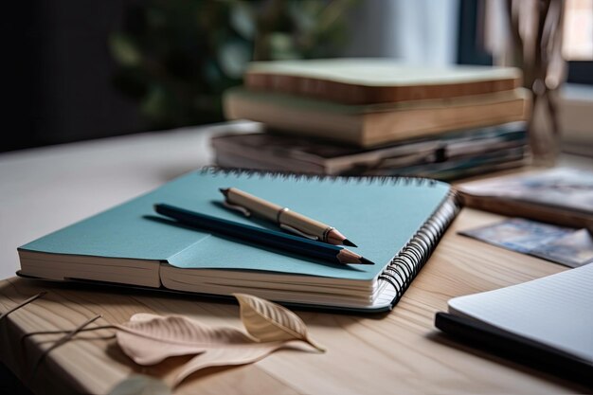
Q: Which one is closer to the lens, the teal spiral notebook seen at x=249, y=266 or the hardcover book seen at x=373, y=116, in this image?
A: teal spiral notebook
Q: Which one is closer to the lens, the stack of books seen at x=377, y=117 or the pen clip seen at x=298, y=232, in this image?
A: pen clip
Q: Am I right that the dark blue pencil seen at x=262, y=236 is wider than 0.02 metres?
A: no
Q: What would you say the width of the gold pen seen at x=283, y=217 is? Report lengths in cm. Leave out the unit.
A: 1.0
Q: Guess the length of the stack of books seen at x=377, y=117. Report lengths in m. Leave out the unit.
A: 0.202
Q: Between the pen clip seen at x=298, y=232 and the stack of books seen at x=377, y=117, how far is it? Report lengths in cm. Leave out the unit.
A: 17.1
